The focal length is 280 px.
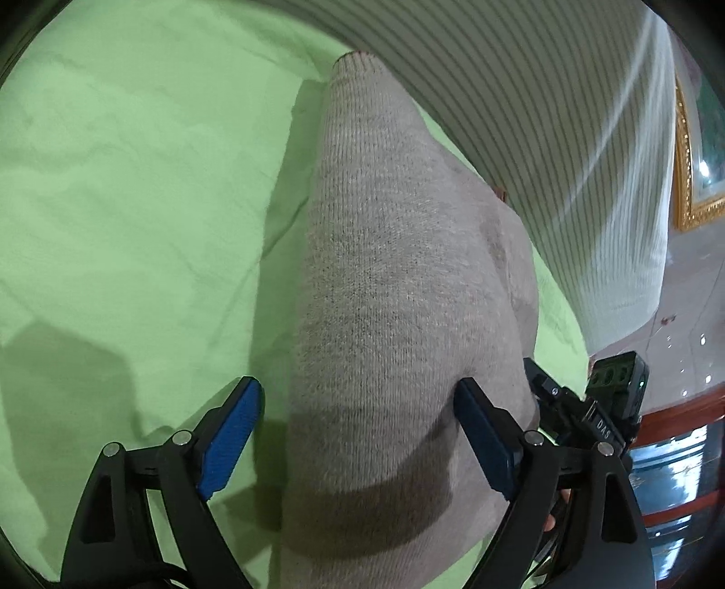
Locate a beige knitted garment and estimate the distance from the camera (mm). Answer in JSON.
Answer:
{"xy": [389, 281], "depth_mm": 103}

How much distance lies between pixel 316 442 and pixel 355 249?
0.238 feet

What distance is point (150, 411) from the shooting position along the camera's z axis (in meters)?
0.078

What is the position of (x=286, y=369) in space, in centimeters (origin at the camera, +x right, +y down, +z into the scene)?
(-3.0, 2.7, 11.3)

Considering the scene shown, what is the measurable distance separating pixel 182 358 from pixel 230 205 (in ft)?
0.209

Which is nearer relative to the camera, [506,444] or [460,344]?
[506,444]

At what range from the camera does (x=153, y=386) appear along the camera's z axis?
8.0 cm

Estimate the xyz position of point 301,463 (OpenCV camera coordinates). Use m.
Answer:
(-0.022, 0.061, 0.094)

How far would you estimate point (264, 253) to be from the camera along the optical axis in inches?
4.44

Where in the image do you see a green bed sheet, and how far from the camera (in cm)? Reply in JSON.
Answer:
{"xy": [135, 181], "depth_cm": 7.8}

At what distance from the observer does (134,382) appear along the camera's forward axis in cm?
7.6

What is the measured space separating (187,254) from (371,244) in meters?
0.071

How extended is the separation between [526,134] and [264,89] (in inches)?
7.67

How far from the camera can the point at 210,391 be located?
0.093m

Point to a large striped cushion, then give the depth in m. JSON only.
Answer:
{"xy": [543, 135], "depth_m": 0.160}

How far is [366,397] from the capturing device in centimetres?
9.2

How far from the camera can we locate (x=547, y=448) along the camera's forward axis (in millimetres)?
62

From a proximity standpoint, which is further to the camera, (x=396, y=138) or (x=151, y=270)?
(x=396, y=138)

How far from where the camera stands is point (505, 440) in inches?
2.77
